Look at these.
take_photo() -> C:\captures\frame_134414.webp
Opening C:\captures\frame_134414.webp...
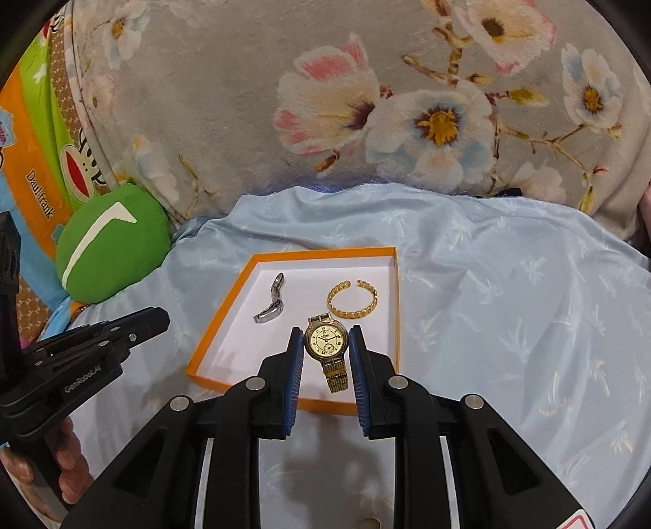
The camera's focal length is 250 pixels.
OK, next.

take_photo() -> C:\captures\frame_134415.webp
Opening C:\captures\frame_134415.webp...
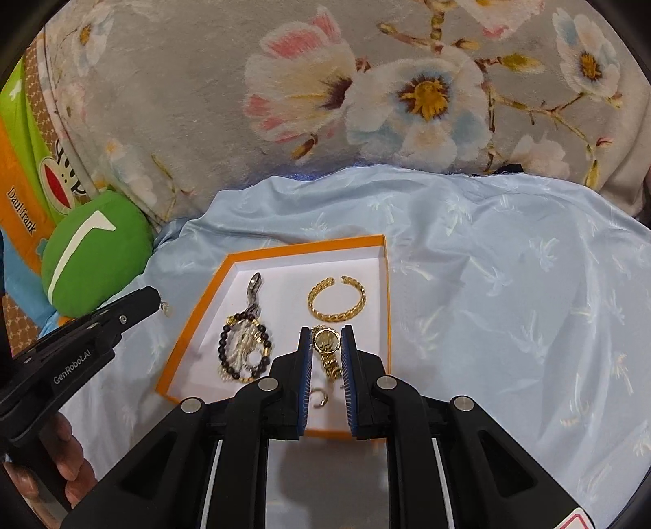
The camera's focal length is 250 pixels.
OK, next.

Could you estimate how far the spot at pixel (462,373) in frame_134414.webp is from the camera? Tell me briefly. Somewhere near 197 millimeters.
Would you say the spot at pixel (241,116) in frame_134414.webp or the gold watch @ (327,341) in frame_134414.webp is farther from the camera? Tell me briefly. The spot at pixel (241,116) in frame_134414.webp.
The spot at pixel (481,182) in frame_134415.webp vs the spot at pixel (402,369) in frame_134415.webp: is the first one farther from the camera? Yes
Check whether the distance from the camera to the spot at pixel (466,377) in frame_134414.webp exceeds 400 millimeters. No
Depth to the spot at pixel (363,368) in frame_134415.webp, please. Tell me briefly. The camera is 89 millimeters from the spot at pixel (363,368) in frame_134415.webp.
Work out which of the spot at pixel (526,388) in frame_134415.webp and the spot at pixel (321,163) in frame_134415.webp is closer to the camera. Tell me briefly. The spot at pixel (526,388) in frame_134415.webp is nearer.
